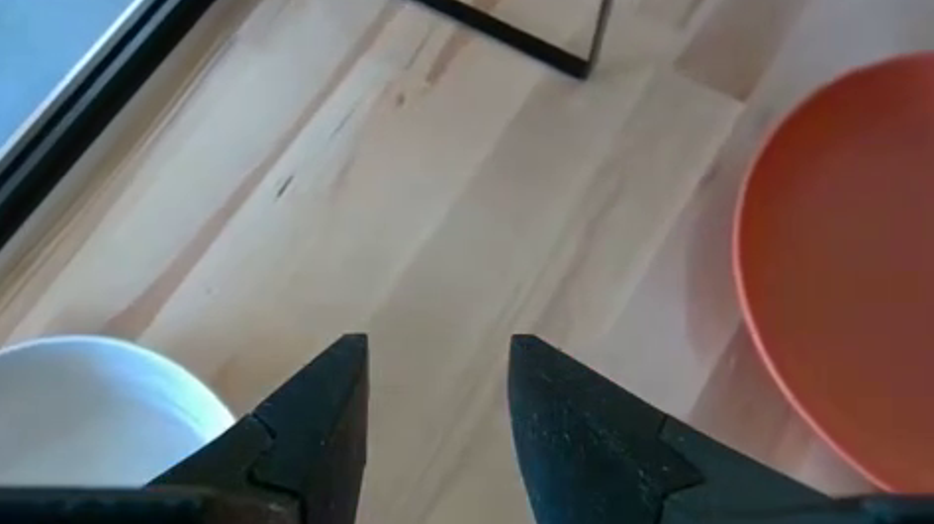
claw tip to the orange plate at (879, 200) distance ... 27cm
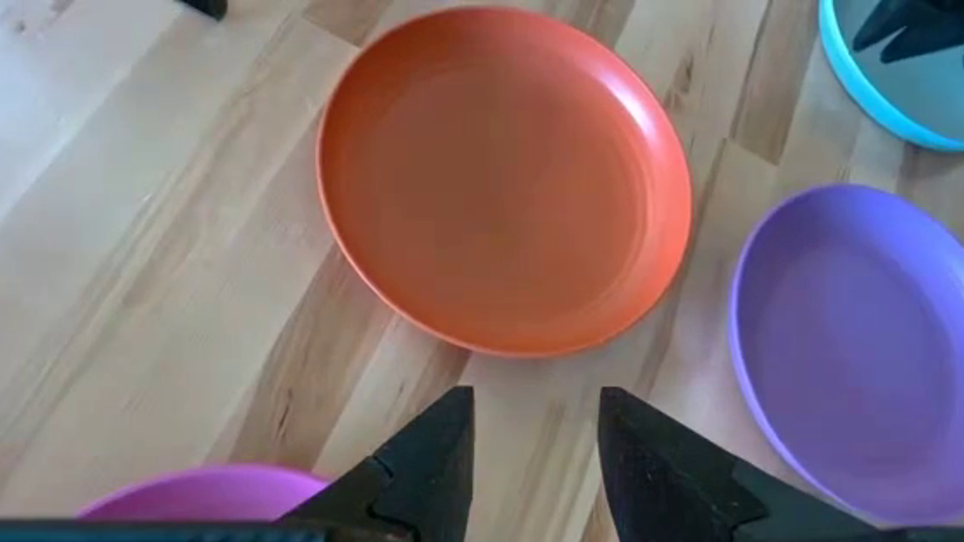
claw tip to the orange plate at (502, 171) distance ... 23cm
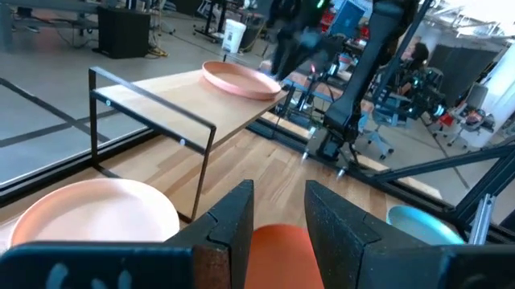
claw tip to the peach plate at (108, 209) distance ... 37cm
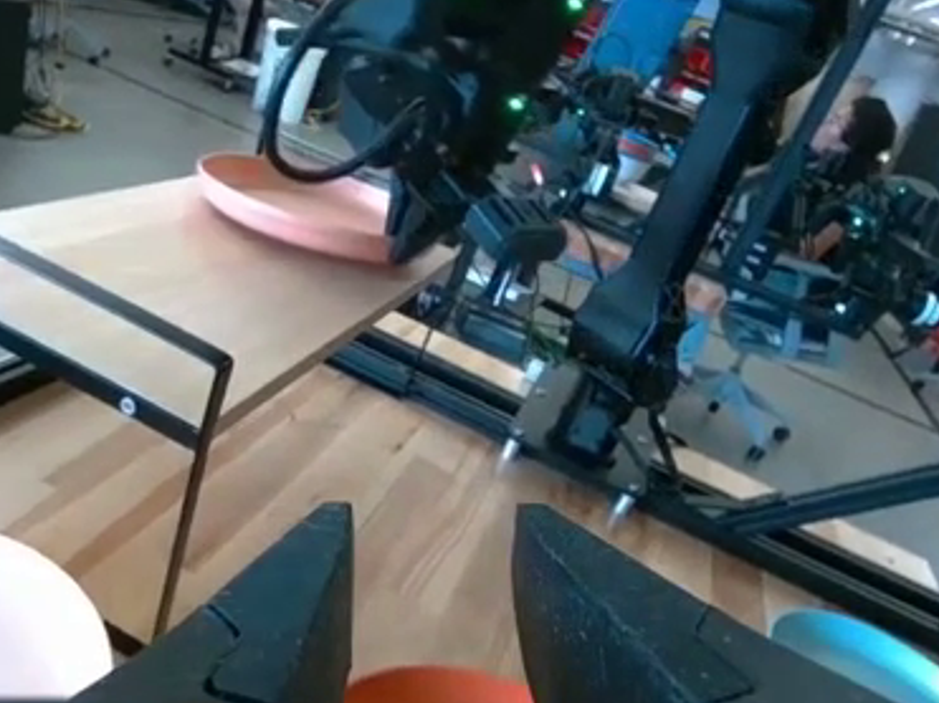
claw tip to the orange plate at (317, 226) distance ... 45cm
